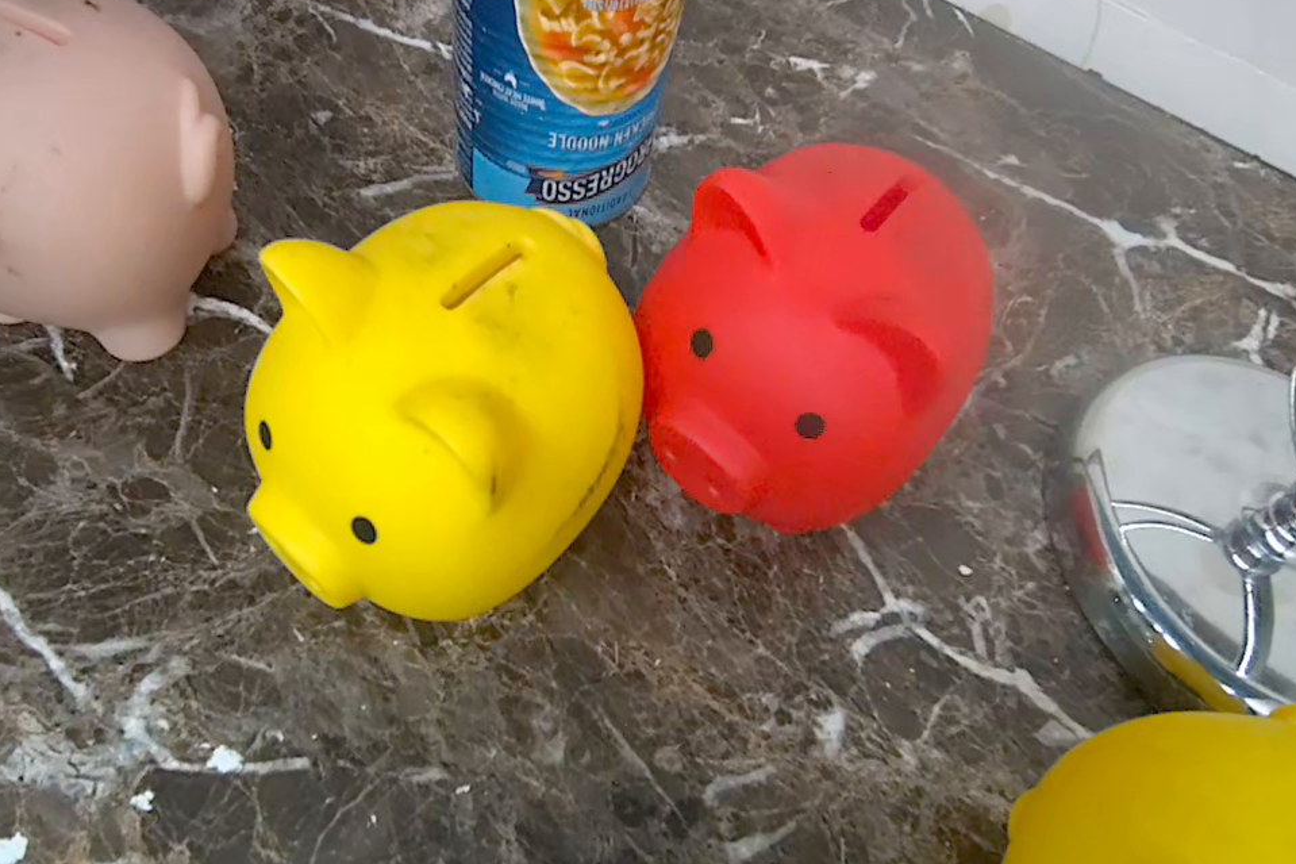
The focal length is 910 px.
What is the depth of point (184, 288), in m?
0.305
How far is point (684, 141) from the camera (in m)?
0.409
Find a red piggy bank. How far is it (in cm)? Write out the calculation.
Position in the image: (816, 306)
Opposite edges: (717, 510), (905, 160)
Span in pixels = √((905 - 717)² + (510 - 160)²) = 397 px
True span ≈ 11.0 cm
Depth = focal length × true span / span in pixels = 910 × 11.0 / 397 = 25.2 cm
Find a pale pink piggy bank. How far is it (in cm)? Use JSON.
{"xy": [15, 110], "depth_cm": 25.0}
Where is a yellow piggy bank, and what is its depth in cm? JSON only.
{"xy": [447, 373], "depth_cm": 21.7}
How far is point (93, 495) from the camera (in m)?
0.297
